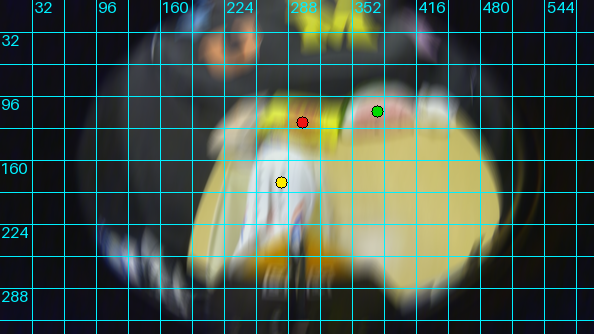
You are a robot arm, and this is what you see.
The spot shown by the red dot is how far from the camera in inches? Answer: Around 17.9 inches
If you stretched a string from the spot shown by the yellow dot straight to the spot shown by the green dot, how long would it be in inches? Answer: Around 16.1 inches
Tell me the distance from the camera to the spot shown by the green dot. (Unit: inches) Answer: Around 15.1 inches
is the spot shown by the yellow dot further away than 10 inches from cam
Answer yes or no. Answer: No
